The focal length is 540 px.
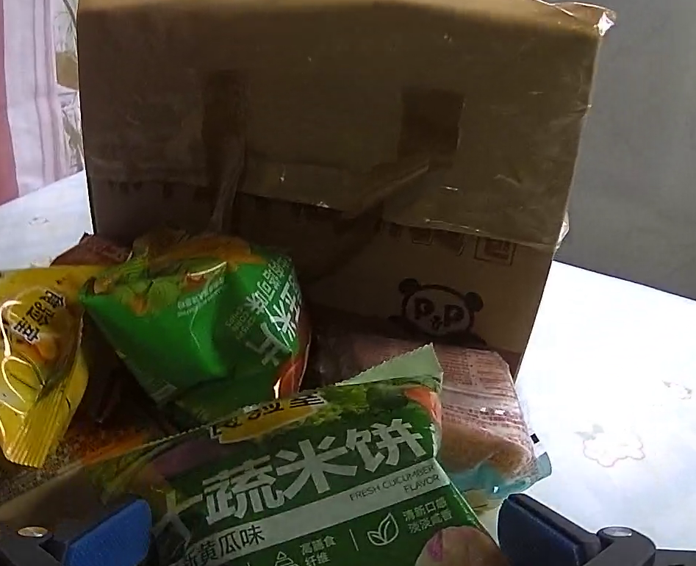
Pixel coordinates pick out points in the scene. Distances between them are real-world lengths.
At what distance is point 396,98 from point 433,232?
0.236 ft

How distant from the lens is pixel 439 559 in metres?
0.125

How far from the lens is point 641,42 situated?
4.137 feet

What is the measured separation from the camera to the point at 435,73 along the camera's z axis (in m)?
0.244

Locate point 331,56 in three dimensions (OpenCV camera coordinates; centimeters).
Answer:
(-0.7, -11.2, 25.4)

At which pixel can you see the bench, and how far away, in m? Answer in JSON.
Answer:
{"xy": [694, 410], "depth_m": 0.317}

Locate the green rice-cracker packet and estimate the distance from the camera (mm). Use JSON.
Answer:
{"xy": [326, 498], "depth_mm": 139}

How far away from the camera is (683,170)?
4.523ft

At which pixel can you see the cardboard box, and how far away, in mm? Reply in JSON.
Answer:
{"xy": [334, 123], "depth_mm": 271}

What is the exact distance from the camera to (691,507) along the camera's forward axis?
0.788 feet

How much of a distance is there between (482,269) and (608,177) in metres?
1.395

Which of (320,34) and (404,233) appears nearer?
(320,34)

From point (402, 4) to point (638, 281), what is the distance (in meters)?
1.603

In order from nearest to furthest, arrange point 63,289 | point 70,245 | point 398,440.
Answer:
1. point 398,440
2. point 63,289
3. point 70,245

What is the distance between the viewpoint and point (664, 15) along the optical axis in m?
1.206

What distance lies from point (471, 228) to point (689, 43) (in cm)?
146.5

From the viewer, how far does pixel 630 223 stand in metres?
1.496

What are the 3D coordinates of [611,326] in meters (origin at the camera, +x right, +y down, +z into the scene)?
(0.214, 0.029, 0.409)

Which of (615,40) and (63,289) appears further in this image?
(615,40)

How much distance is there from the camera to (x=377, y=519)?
0.133 meters
